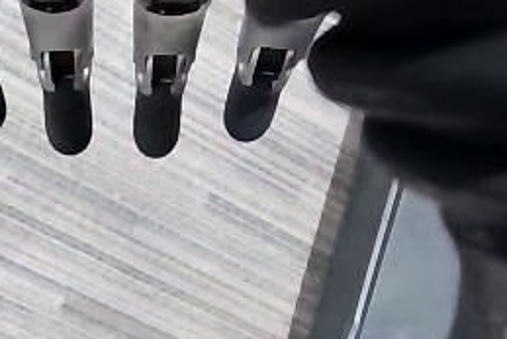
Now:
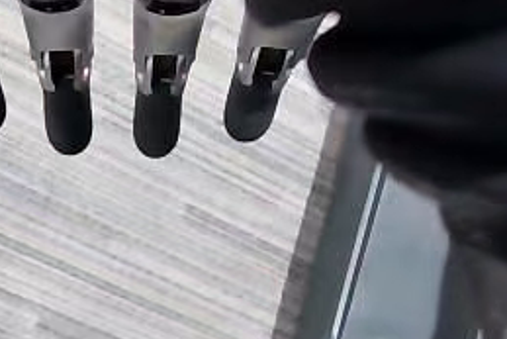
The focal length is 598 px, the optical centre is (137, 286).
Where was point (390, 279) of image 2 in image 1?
[411, 269]
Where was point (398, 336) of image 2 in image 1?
[418, 325]
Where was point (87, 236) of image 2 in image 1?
[112, 220]
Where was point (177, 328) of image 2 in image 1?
[198, 314]
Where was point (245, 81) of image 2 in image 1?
on the gripper
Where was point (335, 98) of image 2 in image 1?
on the gripper
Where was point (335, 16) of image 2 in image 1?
on the gripper
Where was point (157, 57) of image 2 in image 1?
on the gripper
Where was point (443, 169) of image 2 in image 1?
on the gripper
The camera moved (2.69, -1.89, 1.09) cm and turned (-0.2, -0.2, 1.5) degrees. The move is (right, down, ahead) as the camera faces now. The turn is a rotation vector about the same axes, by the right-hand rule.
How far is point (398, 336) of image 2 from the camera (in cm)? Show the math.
Match in image 1: (418, 325)
Lens distortion: small
With the camera's turn undone = (418, 325) rotated by (0.2, 0.2, -1.5) degrees = (421, 316)
Disparity in x = 421 - 398 = 23 px
Pixels from centre = 421 - 137 = 284 px
Depth = (focal length · move right - pixels from centre · move ahead) / disparity = (598 · 2.69 - 284 · 1.09) / 23 = (1608.62 - 309.56) / 23 = 1299.06 / 23 = 56.5 cm
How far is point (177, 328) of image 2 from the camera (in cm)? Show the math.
Match in image 1: (198, 314)
Lens distortion: small
With the camera's turn undone = (198, 314) rotated by (0.2, 0.2, -1.5) degrees = (201, 310)
Disparity in x = 201 - 177 = 24 px
Pixels from centre = 201 - 137 = 64 px
Depth = (focal length · move right - pixels from centre · move ahead) / disparity = (598 · 2.69 - 64 · 1.09) / 24 = (1608.62 - 69.76) / 24 = 1538.86 / 24 = 64.1 cm
